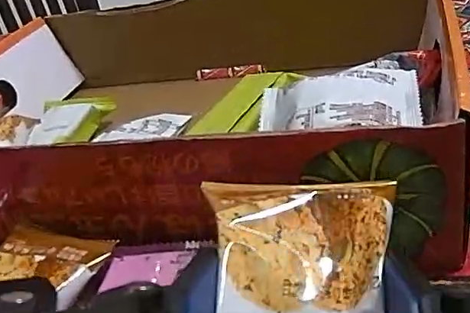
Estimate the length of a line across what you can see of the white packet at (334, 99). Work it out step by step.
Actual size ≈ 7.7 cm
Edge pixels: (262, 102), (418, 96)
Size in pixels = √((418 − 262)² + (102 − 96)²) = 156 px
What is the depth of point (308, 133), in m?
0.20
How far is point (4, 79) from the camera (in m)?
0.39
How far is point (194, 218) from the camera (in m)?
0.23
